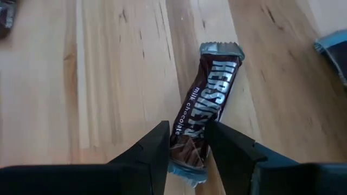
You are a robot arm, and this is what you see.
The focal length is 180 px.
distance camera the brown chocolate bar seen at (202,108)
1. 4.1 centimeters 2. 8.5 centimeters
2
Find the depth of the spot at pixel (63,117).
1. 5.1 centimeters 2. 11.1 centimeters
2
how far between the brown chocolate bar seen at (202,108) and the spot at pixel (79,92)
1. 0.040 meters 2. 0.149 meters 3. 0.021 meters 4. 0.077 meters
4
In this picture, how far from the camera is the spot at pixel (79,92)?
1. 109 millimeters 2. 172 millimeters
1
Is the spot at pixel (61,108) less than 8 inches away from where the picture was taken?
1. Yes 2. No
1
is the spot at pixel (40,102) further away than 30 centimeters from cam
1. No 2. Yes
1
